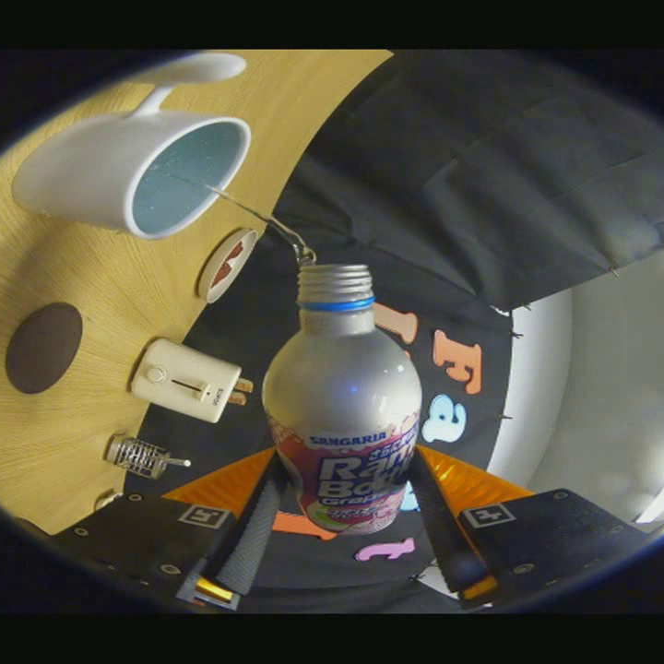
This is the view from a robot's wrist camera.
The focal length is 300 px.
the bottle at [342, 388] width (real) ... 5.8 centimetres
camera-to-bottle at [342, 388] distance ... 9.6 centimetres
